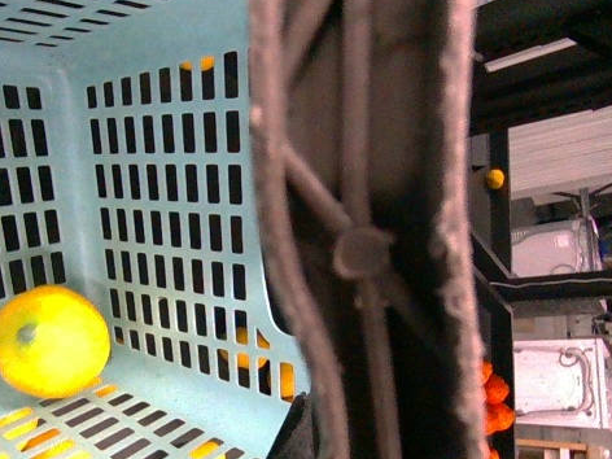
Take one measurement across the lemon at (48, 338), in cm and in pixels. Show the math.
Real size ≈ 6.7 cm
Edges: (30, 291), (70, 396)
Apparent size = √((70 − 30)² + (396 − 291)²) = 112 px
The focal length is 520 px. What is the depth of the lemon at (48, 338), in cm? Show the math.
Distance from the camera = focal length × real size ÷ apparent size = 520 × 6.7 ÷ 112 = 31.1 cm
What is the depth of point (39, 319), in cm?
29.1
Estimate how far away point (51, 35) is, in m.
0.26
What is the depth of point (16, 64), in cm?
28.8
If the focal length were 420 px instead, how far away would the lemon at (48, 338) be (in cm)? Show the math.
Distance from the camera = focal length × real size ÷ apparent size = 420 × 6.7 ÷ 112 = 25.1 cm
